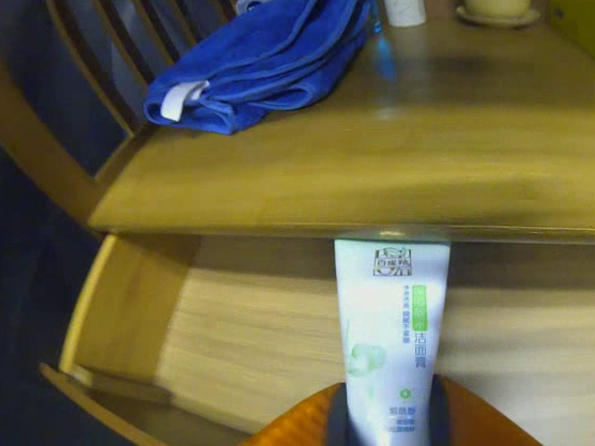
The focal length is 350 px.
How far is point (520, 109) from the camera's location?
188 mm

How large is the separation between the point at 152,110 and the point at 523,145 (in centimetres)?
29.6

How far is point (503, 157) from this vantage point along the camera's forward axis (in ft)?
0.55

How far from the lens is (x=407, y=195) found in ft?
0.58

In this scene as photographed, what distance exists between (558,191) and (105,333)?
0.37 metres

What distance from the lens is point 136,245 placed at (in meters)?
0.32

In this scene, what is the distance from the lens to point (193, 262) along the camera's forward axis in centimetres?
39.3

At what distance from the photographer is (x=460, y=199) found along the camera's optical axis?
0.16 m

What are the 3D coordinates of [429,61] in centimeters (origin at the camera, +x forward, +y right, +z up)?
(27.0, 11.1, 17.5)

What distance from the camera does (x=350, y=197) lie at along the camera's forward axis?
7.57 inches

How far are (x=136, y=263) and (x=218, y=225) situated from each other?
15.3 cm

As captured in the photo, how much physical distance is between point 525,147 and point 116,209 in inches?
13.21

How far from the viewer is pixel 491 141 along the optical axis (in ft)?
0.58

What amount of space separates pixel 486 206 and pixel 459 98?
0.389ft

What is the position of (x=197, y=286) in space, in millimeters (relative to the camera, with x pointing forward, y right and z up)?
(372, -116, -78)

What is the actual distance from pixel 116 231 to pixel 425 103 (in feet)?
0.95

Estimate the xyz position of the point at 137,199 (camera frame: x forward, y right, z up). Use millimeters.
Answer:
(288, -148, 25)

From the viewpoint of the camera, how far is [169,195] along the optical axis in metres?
0.27
